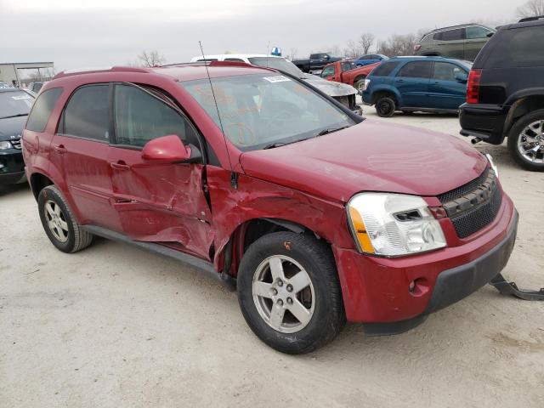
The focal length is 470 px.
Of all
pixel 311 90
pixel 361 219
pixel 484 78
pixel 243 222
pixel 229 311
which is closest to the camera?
pixel 361 219

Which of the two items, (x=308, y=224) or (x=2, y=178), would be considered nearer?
(x=308, y=224)

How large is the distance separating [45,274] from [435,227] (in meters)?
3.43

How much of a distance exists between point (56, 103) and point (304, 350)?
10.5 feet

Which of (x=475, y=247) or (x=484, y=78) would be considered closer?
(x=475, y=247)

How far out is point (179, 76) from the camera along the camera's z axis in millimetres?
3311

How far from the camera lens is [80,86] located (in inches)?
158

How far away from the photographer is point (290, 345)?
2715mm

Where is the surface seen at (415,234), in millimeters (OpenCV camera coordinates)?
(707, 149, 2301)

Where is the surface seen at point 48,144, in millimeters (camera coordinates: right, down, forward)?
(-2026, -536, 4230)

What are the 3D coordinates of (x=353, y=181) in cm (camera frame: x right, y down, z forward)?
(41, -12, 238)

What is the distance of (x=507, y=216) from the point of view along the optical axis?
2852mm

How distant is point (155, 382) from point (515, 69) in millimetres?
5803

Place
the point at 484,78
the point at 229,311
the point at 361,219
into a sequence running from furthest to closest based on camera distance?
1. the point at 484,78
2. the point at 229,311
3. the point at 361,219

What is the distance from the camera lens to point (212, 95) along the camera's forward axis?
10.5 ft

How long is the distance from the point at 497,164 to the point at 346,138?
15.0 feet

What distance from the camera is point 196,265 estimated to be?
126 inches

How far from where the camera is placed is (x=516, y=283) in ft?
11.1

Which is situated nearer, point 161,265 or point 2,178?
point 161,265

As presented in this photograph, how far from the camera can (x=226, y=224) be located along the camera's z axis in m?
2.88

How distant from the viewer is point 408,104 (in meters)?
11.8

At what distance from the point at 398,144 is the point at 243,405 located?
1787 mm

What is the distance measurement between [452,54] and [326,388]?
16987 mm
